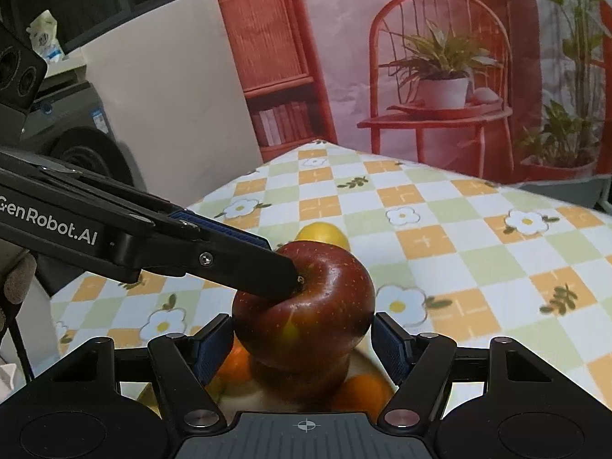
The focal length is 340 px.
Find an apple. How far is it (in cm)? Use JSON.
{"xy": [306, 332], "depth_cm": 12.2}
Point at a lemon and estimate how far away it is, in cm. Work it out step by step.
Pixel: (316, 231)
Edge pixels: (301, 229), (347, 238)
Size in pixels = √((347 - 301)² + (238 - 229)²) = 47 px
Physical size ≈ 4.5 cm
Depth = focal length · physical size / size in pixels = 340 · 4.5 / 47 = 32.6 cm
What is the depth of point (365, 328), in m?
0.14
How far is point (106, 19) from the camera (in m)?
1.03
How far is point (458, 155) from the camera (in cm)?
88.7
